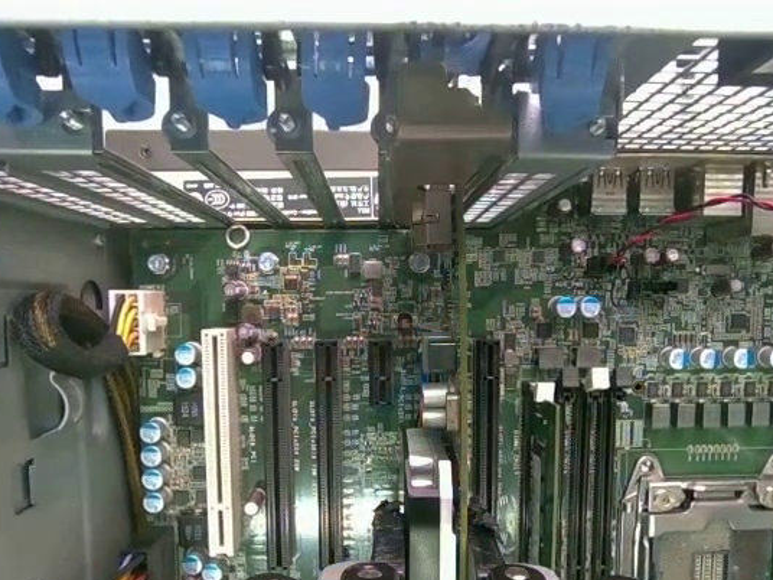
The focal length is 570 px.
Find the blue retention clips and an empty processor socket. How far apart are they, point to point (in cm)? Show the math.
Blue retention clips: pixel (217, 72), depth ~ 9.6 cm
Empty processor socket: pixel (708, 548), depth ~ 23.4 cm
Gap in the image plane ~ 20.5 cm
Depth gap = 23.4 - 9.6 = 13.8 cm
Distance = sqrt(gap in the image plane**2 + depth gap**2) = sqrt(20.5**2 + 13.8**2) = 24.7 cm
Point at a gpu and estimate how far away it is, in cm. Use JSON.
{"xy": [430, 504], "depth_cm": 12.9}
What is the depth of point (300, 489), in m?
0.23
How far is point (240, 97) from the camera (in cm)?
10.0
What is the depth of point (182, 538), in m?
0.22
